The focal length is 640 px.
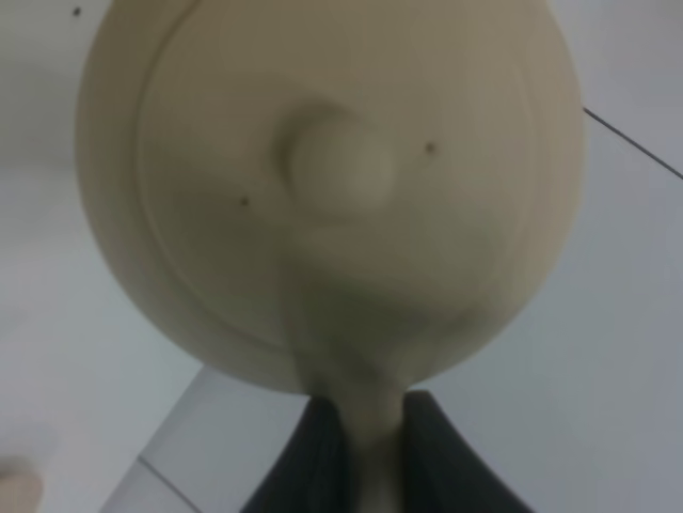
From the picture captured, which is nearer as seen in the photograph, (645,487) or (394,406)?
(394,406)

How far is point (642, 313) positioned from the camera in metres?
0.44

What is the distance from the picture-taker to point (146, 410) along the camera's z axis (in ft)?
1.45

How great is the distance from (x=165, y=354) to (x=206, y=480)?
17.4cm

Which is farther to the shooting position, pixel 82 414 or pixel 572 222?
pixel 572 222

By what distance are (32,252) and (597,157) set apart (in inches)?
14.05

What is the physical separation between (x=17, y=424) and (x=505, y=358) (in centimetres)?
32.6

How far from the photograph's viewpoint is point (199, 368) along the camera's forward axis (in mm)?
490

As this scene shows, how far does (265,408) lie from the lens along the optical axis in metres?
0.50

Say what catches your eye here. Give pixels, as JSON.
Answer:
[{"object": "brown teapot", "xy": [331, 181]}]

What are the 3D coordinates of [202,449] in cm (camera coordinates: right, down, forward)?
(-10.9, 15.1, 51.7)

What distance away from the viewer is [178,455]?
1.709ft

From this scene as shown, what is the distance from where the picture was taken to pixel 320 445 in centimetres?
9.5

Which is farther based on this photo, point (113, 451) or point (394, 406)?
point (113, 451)

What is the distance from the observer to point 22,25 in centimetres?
14.7

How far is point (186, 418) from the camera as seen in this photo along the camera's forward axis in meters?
0.52

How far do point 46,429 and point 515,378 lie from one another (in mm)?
316

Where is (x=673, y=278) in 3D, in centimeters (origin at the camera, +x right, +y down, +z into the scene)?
(22.3, 1.2, 43.3)
